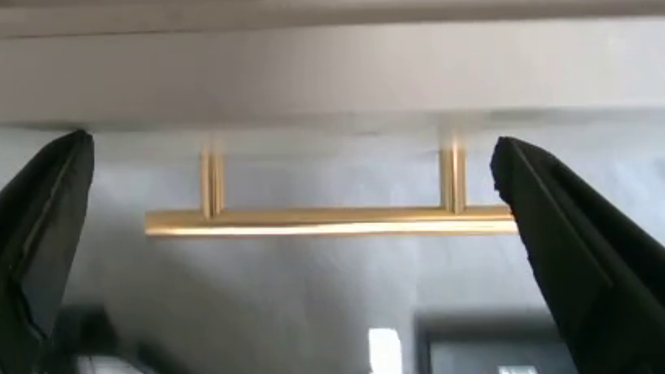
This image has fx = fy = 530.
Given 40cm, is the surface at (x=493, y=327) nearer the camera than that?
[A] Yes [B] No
[B]
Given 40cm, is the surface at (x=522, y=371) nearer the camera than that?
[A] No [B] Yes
[A]
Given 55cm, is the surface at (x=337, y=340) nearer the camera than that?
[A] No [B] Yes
[A]
